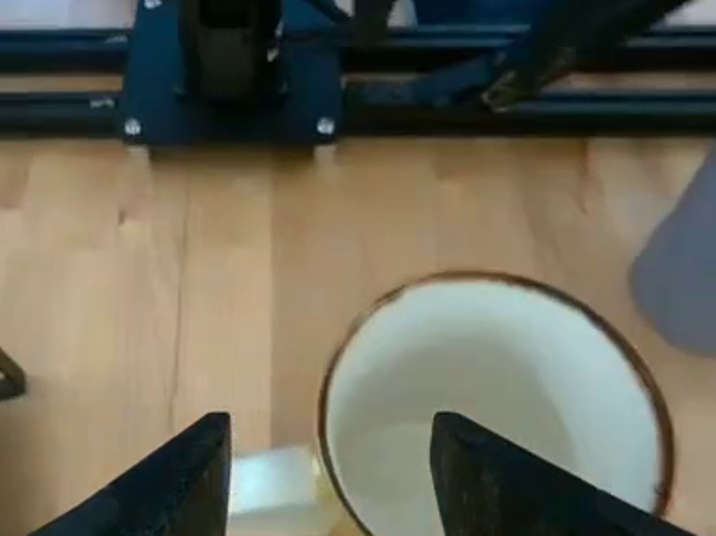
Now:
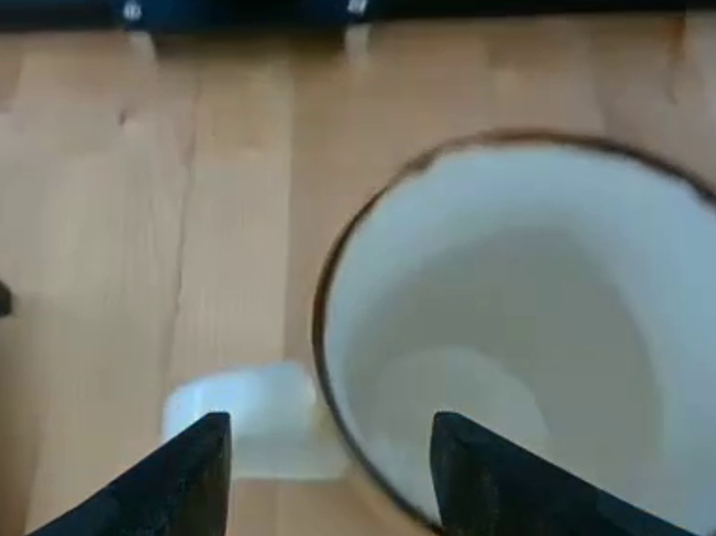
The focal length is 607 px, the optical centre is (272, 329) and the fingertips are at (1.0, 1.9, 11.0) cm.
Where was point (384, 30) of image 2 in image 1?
[348, 146]
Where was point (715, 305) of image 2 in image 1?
[604, 398]
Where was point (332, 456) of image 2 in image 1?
[322, 516]
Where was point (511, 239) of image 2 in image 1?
[459, 345]
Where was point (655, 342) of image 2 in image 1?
[564, 424]
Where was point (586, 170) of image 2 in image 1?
[511, 300]
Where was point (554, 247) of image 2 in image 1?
[490, 352]
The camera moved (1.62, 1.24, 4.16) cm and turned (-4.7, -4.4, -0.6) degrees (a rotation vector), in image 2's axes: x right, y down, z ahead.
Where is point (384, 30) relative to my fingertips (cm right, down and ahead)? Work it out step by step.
Same point in image 1: (348, 146)
Lens distortion: small
With the camera's turn undone = (348, 146) rotated by (4.7, 4.4, 0.6) degrees = (401, 88)
Parallax in y = 88 - 30 = 58 px
Pixels from centre = 88 - 329 = -241 px
Depth = (focal length * move down - pixels from centre * move ahead) / parallax = (607 * 1.24 - (-241) * 4.16) / 58 = (752.68 - (-1002.56)) / 58 = 1755.24 / 58 = 30.3 cm
Right of the camera = (x - centre x) * depth / focal length = (384 - 272) * 30.3 / 607 = 5.6 cm
Down from the camera = (y - centre y) * depth / focal length = (30 - 329) * 30.3 / 607 = -14.9 cm
From the fingertips = (right, down, depth) - fingertips = (5.6, -14.9, 30.3) - (1.0, 1.9, 11.0) = (4.6, -16.8, 19.3) cm
Between the fingers? no
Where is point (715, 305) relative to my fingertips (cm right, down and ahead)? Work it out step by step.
Same point in image 1: (604, 398)
Lens distortion: small
With the camera's turn undone = (604, 398) rotated by (4.7, 4.4, 0.6) degrees = (664, 354)
Parallax in x = 664 - 715 = -51 px
Pixels from centre = 664 - 272 = 392 px
Depth = (focal length * move right - pixels from centre * move ahead) / parallax = (607 * 1.62 - 392 * 4.16) / (-51) = (983.34 - 1630.72) / (-51) = -647.38 / (-51) = 12.7 cm
Right of the camera = (x - centre x) * depth / focal length = (715 - 272) * 12.7 / 607 = 9.3 cm
Down from the camera = (y - centre y) * depth / focal length = (305 - 329) * 12.7 / 607 = -0.5 cm
From the fingertips = (right, down, depth) - fingertips = (9.3, -0.5, 12.7) - (1.0, 1.9, 11.0) = (8.3, -2.4, 1.7) cm
Between the fingers? no
